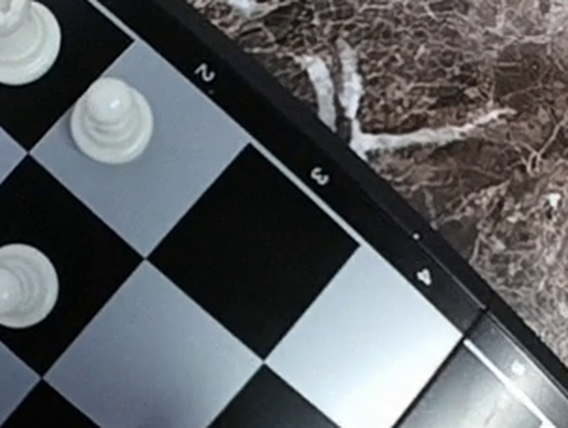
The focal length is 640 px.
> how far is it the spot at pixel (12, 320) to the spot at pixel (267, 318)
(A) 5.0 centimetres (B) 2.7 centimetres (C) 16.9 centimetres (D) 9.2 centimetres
A
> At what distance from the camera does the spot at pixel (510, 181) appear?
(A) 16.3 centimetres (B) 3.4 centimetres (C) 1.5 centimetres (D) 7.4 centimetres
A
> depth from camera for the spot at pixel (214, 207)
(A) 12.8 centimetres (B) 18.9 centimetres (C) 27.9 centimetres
A
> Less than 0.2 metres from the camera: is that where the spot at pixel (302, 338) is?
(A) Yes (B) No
A
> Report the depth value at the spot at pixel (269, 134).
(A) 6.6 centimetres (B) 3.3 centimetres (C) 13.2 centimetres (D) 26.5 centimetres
C
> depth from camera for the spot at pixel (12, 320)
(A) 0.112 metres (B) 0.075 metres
A
